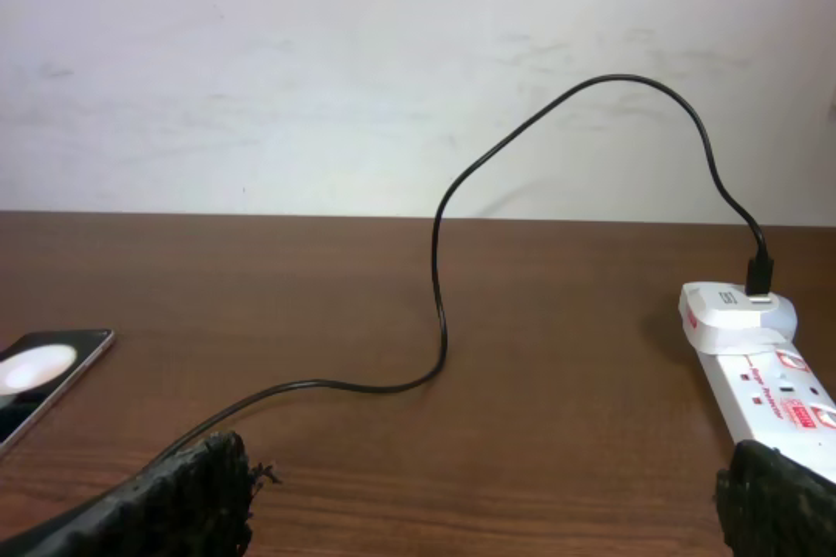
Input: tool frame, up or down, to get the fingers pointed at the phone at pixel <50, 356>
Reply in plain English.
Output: In the gripper's frame, pointing straight at the phone at pixel <50, 356> requires the gripper to move down.
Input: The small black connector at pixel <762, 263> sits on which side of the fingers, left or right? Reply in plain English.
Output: For alignment with the small black connector at pixel <762, 263>, the direction of travel is right.
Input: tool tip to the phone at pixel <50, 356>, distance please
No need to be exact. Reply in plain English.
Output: From the fingertips, the distance to the phone at pixel <50, 356> comes to 0.45 m.
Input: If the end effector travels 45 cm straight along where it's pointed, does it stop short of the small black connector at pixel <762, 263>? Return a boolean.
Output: false
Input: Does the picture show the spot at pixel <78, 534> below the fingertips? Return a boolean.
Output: True.
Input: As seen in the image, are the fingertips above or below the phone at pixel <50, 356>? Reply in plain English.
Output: The fingertips appear below the phone at pixel <50, 356> in the image.
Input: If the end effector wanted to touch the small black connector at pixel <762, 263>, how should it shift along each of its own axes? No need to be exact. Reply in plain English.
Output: In the gripper's own frame, the offset from the fingertips to the small black connector at pixel <762, 263> is 0.18 m to the right, 0.06 m down and 0.25 m forward.
